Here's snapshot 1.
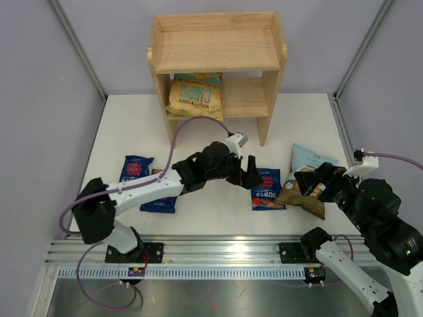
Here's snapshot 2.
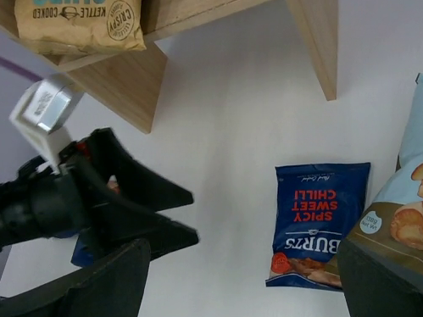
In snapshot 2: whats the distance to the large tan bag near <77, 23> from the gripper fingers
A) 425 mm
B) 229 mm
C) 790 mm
A)
